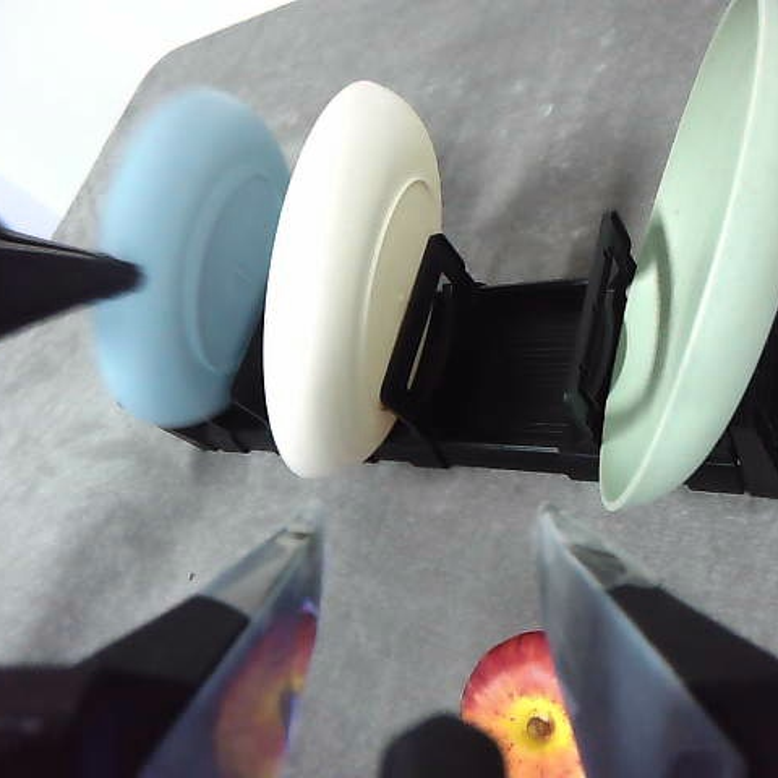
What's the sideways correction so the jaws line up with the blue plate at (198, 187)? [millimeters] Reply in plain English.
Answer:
The side offset from the fingertips to the blue plate at (198, 187) works out to 117 mm left.
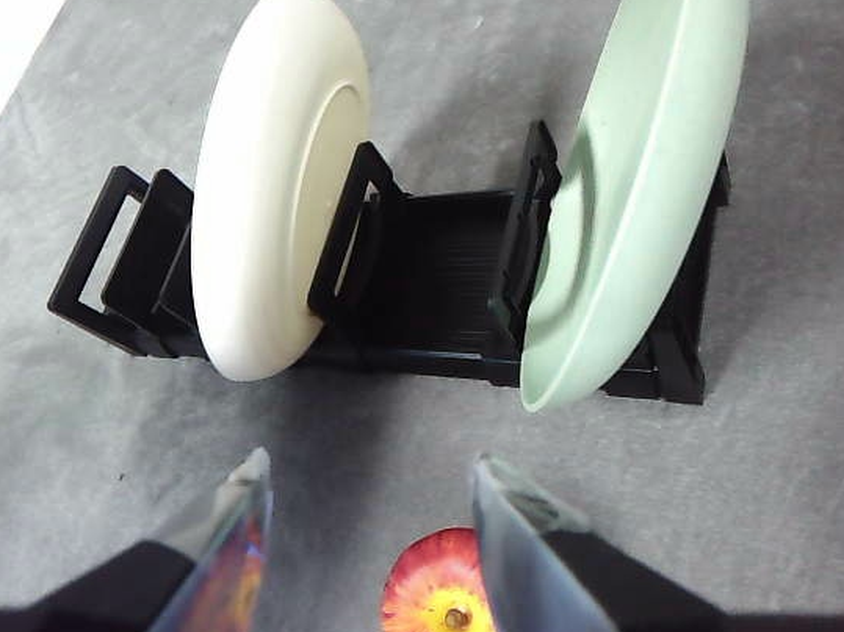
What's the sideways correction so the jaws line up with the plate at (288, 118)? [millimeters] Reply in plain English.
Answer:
The side offset from the fingertips to the plate at (288, 118) works out to 33 mm left.
